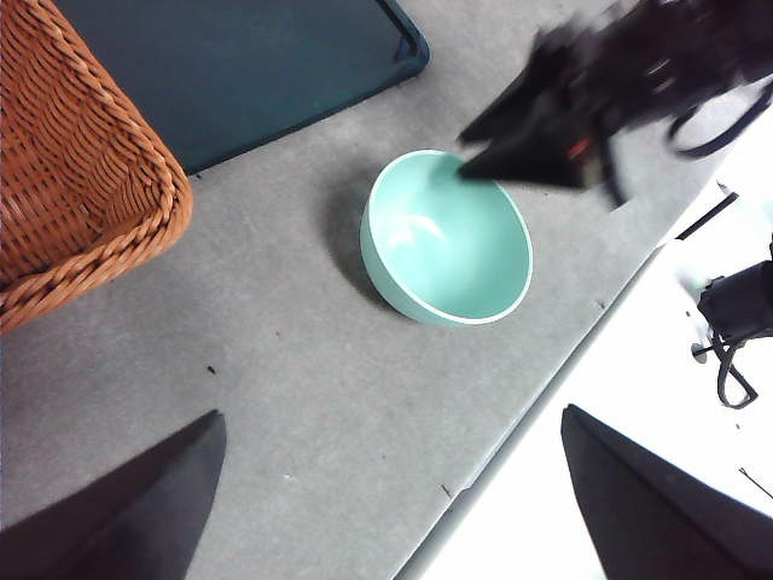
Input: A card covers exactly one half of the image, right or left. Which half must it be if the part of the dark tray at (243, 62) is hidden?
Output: Left
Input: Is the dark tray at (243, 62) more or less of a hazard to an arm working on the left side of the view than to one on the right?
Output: More
